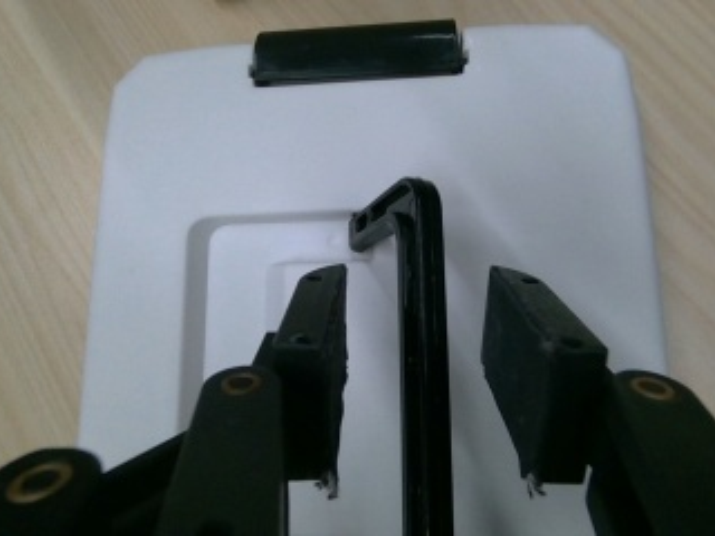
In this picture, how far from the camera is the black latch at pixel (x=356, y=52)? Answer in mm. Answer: 157 millimeters or so.
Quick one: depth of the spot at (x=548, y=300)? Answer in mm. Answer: It's about 84 millimeters away.
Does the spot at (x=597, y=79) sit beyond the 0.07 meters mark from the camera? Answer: yep
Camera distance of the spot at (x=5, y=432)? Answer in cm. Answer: Approximately 18.2 centimeters.
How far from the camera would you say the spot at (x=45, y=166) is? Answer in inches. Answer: That's 7.8 inches.
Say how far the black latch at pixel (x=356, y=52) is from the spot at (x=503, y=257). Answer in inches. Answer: Roughly 3.2 inches.
